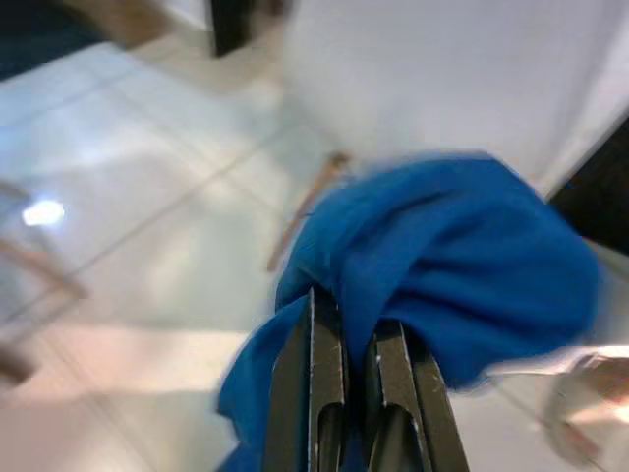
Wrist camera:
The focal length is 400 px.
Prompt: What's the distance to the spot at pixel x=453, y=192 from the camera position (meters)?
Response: The camera is 0.10 m from the spot at pixel x=453, y=192.

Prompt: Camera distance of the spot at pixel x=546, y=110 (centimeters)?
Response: It's 39 cm away.

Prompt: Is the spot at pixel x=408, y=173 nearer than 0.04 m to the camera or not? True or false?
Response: false

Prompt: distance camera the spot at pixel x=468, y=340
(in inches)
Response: Around 4 in.

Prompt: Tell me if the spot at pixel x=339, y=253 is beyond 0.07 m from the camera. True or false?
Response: true

